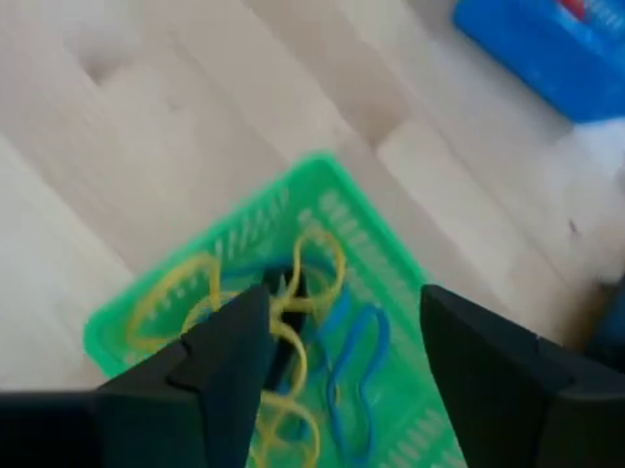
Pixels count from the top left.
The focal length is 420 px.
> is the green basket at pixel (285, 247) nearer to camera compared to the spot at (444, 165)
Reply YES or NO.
YES
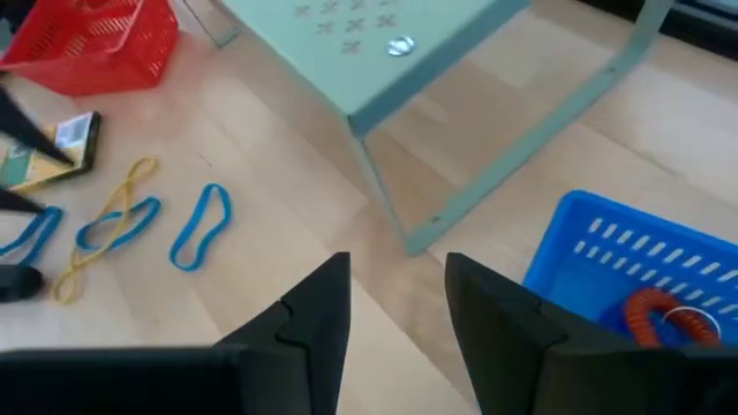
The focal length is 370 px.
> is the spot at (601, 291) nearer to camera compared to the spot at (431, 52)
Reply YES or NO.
NO
